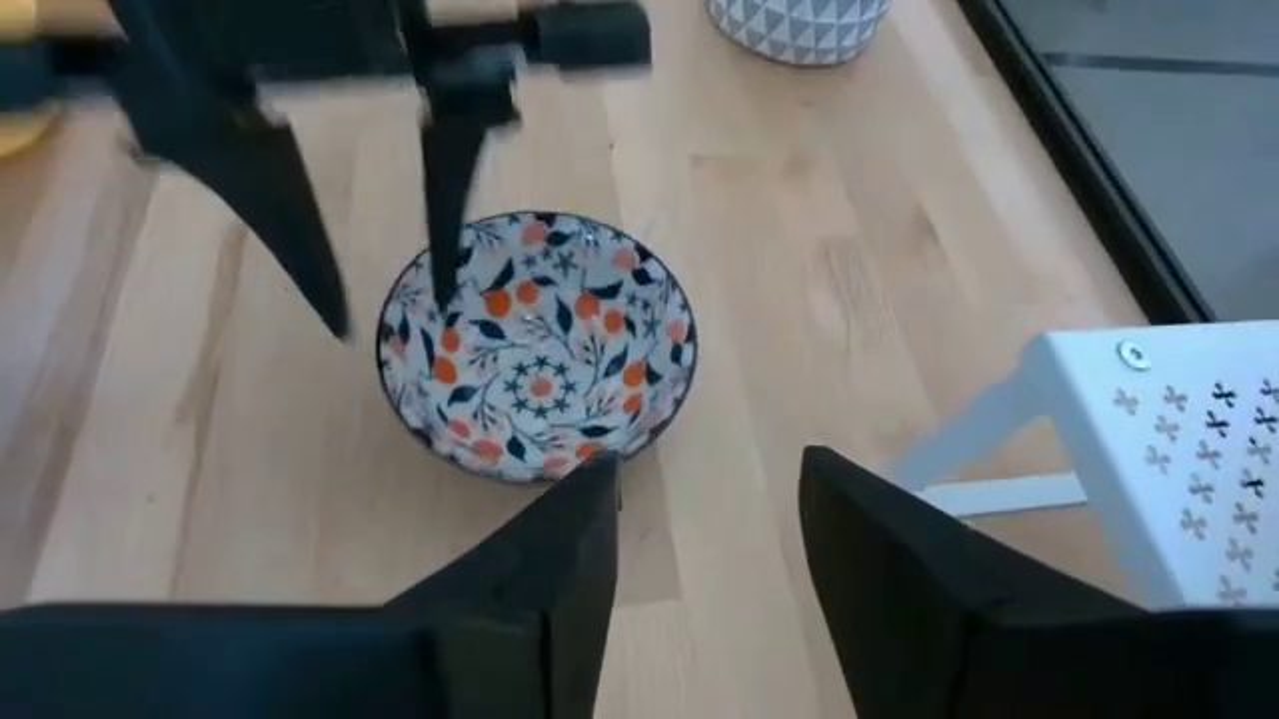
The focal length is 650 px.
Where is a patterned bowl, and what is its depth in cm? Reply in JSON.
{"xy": [540, 376], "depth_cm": 29.0}
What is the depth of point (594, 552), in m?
0.08
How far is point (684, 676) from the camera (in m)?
0.24
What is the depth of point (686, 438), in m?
0.29
